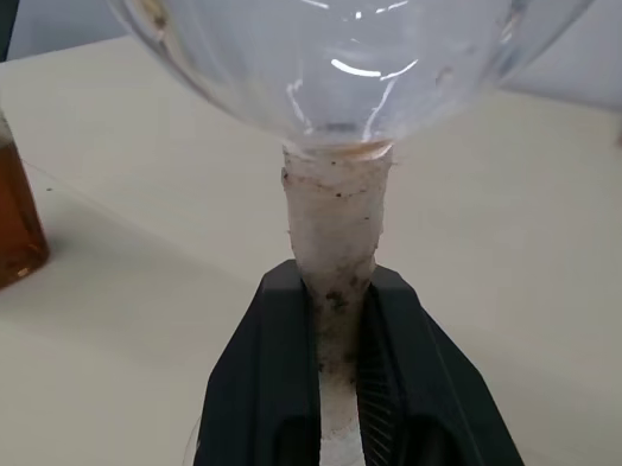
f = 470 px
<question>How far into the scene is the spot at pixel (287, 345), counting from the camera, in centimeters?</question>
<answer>Around 6.7 centimeters</answer>
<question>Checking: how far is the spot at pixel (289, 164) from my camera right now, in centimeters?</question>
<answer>Around 7.1 centimeters</answer>
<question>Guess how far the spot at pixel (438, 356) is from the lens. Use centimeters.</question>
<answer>Around 6.8 centimeters</answer>
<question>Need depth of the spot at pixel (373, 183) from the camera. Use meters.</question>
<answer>Around 0.071 meters</answer>
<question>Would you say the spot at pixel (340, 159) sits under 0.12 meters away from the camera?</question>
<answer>Yes</answer>
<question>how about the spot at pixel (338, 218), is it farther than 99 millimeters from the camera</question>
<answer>No</answer>
